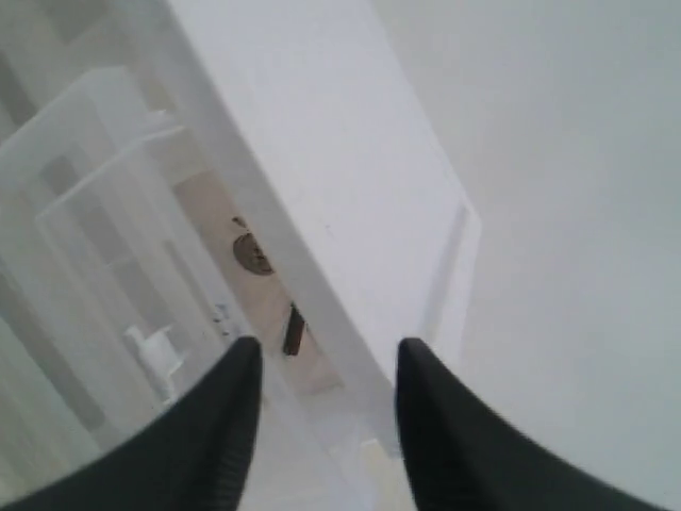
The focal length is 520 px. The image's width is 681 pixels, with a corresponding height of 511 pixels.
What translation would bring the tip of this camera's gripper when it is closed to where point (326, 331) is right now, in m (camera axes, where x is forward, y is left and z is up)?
(0.077, 0.004, -0.005)

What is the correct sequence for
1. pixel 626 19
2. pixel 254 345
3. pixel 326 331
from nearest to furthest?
pixel 254 345 → pixel 326 331 → pixel 626 19

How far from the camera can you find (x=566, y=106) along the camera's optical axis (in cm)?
49.1

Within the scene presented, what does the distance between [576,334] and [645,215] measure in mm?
146

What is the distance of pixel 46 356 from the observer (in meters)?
0.32

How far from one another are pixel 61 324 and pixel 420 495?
300mm

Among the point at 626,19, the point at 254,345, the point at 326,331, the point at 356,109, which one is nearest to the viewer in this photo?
the point at 254,345

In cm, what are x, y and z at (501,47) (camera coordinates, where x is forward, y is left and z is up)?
(49.2, -15.1, 17.3)

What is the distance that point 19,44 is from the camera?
256 millimetres

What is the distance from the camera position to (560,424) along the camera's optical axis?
0.61 m

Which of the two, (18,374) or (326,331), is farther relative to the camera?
(18,374)

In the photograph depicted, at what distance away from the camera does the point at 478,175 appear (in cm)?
54.3

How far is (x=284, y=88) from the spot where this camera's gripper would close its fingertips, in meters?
0.14

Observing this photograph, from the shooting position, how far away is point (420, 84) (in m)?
0.53

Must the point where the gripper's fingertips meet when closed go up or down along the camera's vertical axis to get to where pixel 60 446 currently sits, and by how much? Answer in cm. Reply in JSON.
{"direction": "down", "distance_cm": 9.2}

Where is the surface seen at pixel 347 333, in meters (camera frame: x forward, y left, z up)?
(0.194, -0.003, -0.037)

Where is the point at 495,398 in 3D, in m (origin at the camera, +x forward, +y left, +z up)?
(0.626, -0.185, -0.197)

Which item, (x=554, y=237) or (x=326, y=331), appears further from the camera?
(x=554, y=237)

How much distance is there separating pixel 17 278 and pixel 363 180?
9.15 inches

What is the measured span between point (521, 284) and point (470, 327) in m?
0.08

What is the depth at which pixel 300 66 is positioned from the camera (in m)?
0.24

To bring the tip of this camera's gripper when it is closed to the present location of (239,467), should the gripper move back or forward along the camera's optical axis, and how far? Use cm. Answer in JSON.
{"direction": "back", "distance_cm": 2.3}

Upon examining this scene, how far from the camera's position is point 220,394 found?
0.291 feet

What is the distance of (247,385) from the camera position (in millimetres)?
99

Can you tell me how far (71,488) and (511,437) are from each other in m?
0.06

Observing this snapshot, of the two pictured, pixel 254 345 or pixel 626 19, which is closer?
pixel 254 345
